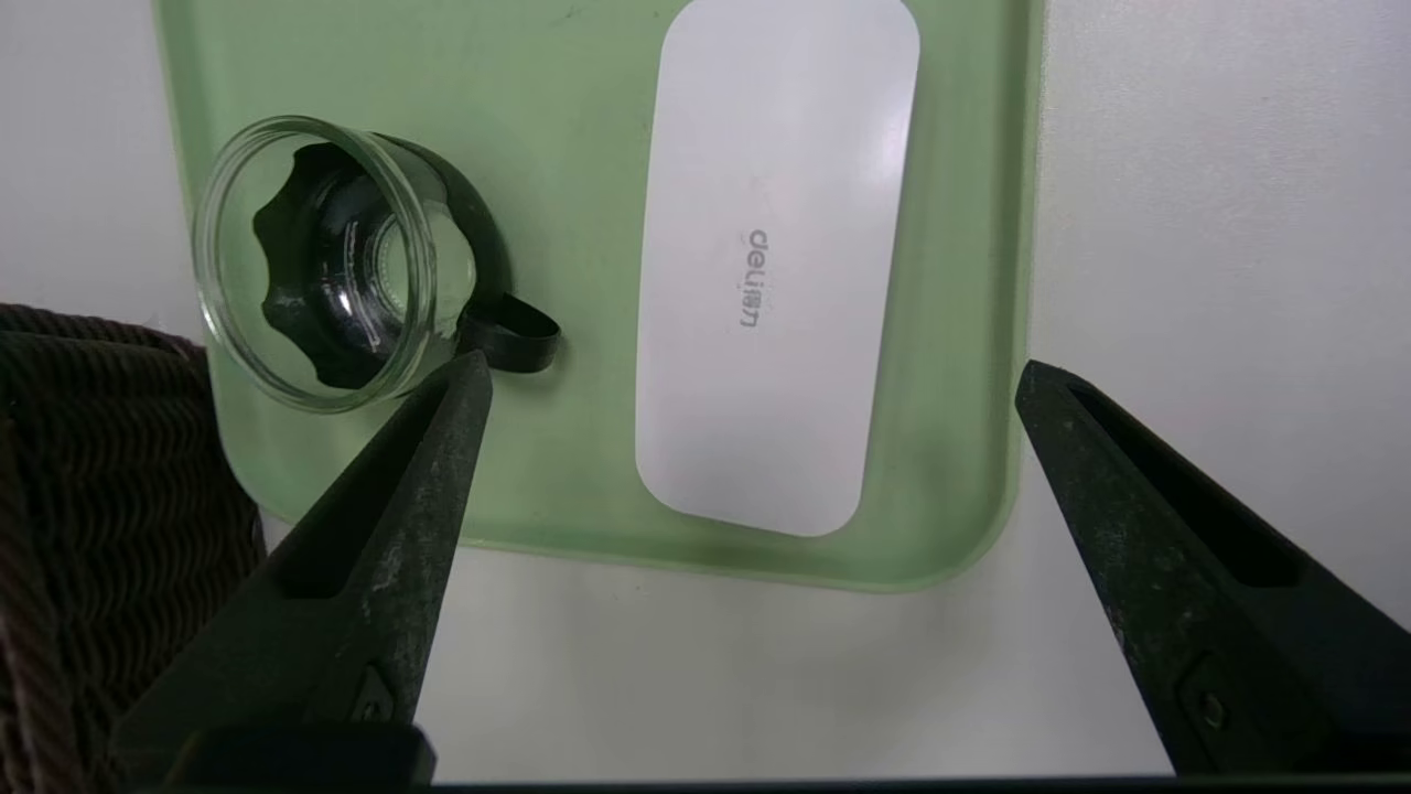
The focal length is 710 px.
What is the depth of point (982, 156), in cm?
17.8
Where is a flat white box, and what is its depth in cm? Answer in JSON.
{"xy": [772, 276], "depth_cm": 17.0}
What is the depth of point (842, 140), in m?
0.163
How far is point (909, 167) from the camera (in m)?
0.183
